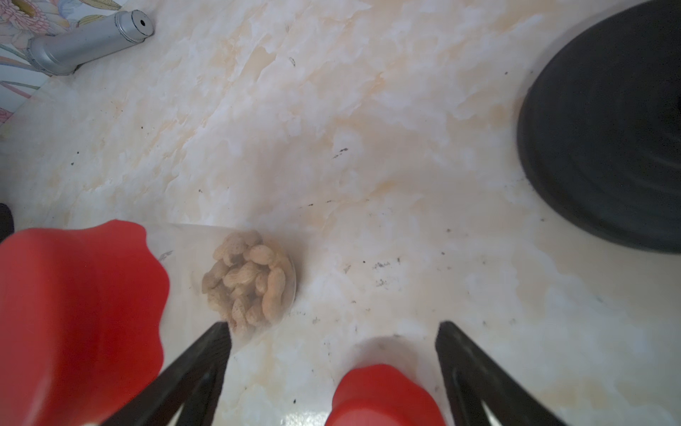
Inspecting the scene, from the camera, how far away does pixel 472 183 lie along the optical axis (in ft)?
0.48

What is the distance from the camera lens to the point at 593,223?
11.4 cm

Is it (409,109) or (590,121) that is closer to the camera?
(590,121)

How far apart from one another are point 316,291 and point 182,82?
25.9cm

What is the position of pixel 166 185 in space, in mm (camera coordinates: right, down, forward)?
(-178, -19, 255)

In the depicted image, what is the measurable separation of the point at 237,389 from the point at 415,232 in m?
0.18

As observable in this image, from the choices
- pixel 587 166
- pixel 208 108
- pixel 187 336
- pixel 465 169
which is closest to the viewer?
pixel 187 336

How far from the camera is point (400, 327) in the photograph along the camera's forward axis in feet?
0.49

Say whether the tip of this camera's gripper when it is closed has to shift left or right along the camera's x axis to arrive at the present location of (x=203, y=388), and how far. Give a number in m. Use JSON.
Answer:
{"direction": "left", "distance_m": 0.045}

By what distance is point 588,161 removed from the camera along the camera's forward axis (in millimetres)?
115

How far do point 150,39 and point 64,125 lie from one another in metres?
0.21

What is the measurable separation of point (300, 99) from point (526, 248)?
0.605 feet

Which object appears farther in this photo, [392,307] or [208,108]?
[208,108]

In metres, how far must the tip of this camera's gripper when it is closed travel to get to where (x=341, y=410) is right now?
0.06

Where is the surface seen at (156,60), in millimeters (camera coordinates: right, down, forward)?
(-216, -164, 291)

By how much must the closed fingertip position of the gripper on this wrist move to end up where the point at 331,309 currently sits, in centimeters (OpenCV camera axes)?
(-0.1, 1.9, 7.4)

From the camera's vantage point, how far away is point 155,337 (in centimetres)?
8.4

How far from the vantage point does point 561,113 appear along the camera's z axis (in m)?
0.12

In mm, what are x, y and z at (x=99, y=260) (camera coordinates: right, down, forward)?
(-78, 18, 80)

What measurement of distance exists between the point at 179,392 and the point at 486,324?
0.481 ft

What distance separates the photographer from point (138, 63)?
307 mm

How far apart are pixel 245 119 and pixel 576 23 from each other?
9.39 inches

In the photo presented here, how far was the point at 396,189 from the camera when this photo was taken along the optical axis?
0.16 meters

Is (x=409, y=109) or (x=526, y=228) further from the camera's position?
(x=409, y=109)

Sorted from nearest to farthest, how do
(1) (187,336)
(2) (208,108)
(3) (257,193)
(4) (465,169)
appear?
(1) (187,336), (4) (465,169), (3) (257,193), (2) (208,108)

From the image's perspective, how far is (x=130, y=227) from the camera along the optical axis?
9.8cm

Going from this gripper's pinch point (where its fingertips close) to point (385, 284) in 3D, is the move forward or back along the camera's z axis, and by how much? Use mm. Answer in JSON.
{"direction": "forward", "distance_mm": 62}
